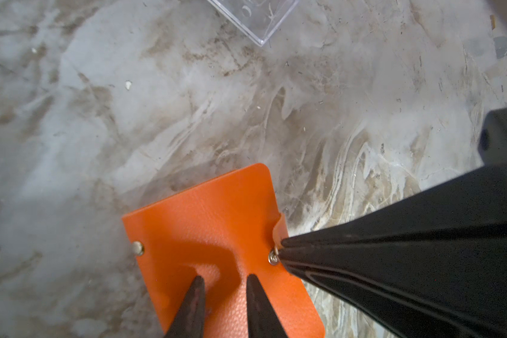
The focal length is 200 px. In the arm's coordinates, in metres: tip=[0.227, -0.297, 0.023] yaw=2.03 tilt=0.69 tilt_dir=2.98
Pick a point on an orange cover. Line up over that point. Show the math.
Orange cover: at (203, 232)
Where the gripper would land: (218, 285)
Gap right in the image ≈ -0.007 m
Gap up in the image ≈ 0.024 m
Image right, in the arm's axes = (cos(yaw), sin(yaw)) = (cos(2.03), sin(2.03)) = (-0.443, 0.896)
Image up, in the arm's axes = (-sin(yaw), cos(yaw)) = (-0.896, -0.443)
Move = gap right × image right + gap up × image up = -0.007 × (-0.443, 0.896) + 0.024 × (-0.896, -0.443) = (-0.018, -0.017) m
Target = tip + move = (0.227, -0.297) + (-0.018, -0.017) = (0.209, -0.314) m
Length of the move = √((-0.018)² + (-0.017)²) = 0.025 m
Lined up before moving (within 0.02 m)? 0.025 ≥ 0.02, so no
